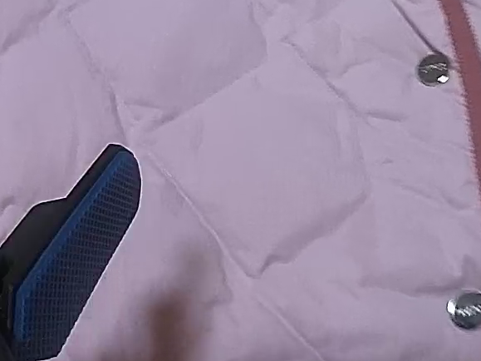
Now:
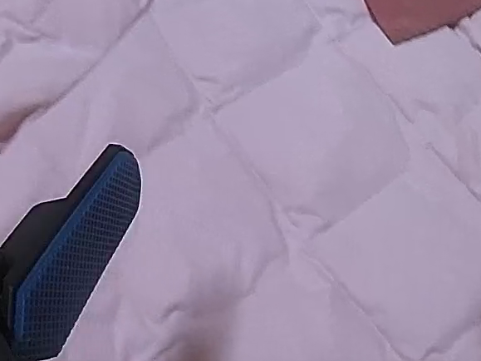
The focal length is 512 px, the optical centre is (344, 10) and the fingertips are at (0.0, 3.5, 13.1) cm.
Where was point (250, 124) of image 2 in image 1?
[102, 21]
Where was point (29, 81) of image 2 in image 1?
out of view
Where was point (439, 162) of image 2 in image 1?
[295, 55]
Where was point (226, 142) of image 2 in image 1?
[76, 39]
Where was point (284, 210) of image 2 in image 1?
[125, 102]
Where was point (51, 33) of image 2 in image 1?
out of view
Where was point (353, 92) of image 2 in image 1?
out of view
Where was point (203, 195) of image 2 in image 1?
[47, 88]
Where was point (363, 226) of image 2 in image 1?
[204, 118]
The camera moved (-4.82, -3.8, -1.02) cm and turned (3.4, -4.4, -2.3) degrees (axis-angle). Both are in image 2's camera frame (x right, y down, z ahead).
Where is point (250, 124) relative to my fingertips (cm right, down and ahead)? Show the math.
Same point in image 1: (102, 21)
Lens distortion: too large to triangulate
Depth by eye: about 22.0 cm
Right of the camera: about -4.2 cm
Down from the camera: about 5.0 cm
From the fingertips = (right, down, depth) - fingertips = (-4.2, 5.0, 22.0) - (0.0, 3.5, 13.1) = (-4.2, 1.5, 8.9) cm
Between the fingers? no
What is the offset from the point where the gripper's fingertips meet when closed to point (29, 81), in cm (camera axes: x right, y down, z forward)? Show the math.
Same point in image 1: out of view, so can't triangulate
Depth by eye: about 20.7 cm
Right of the camera: about -14.9 cm
Down from the camera: about 3.4 cm
From the fingertips = (right, down, depth) - fingertips = (-14.9, 3.4, 20.7) - (0.0, 3.5, 13.1) = (-14.9, -0.1, 7.6) cm
Between the fingers? no
